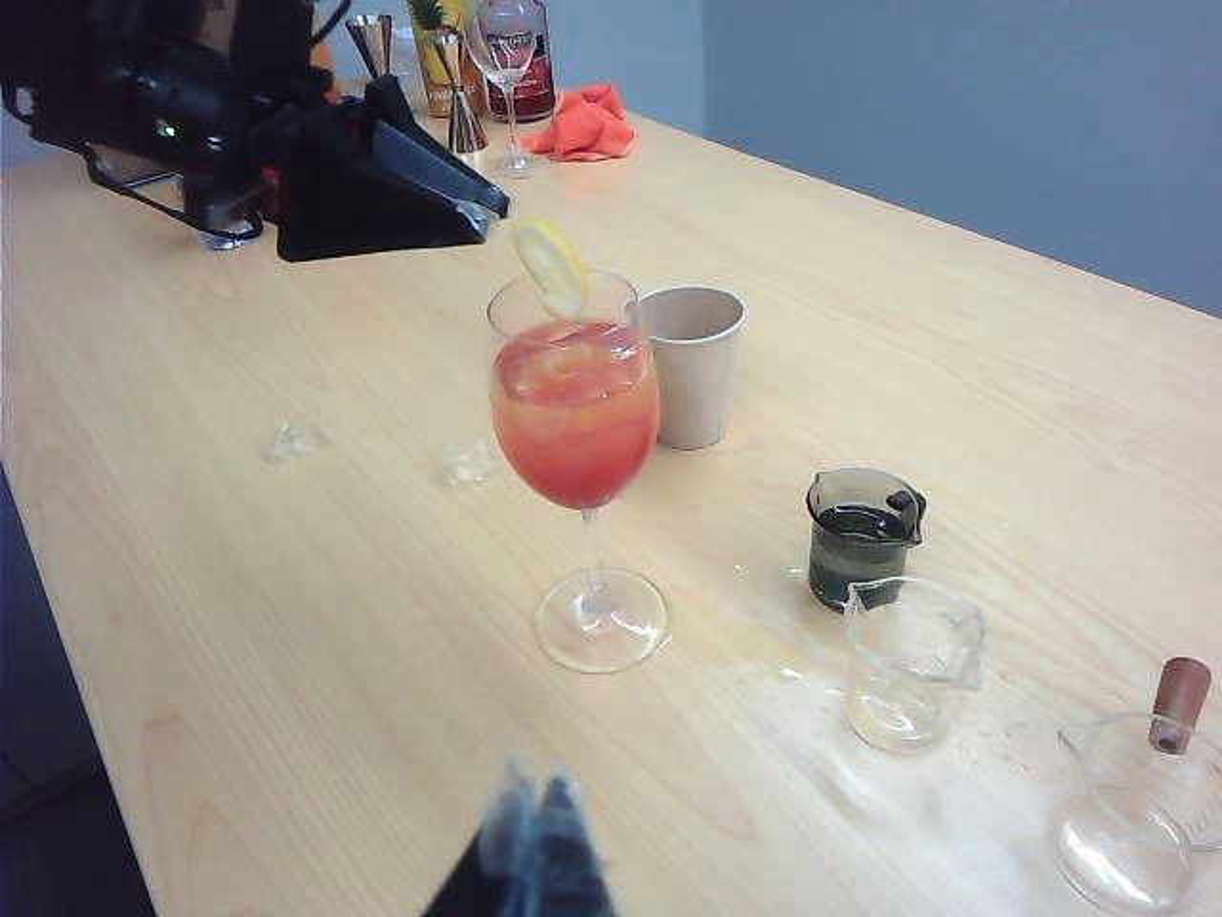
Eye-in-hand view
The orange cloth at x=587, y=128 is the goal: which vertical direction on screen gets the beige paper cup there?

up

camera-relative depth of the lemon slice versus the beige paper cup: farther or closer?

closer

To get to the orange cloth at x=587, y=128, which way along the depth axis does the lemon slice move, closer to the camera or farther from it?

farther

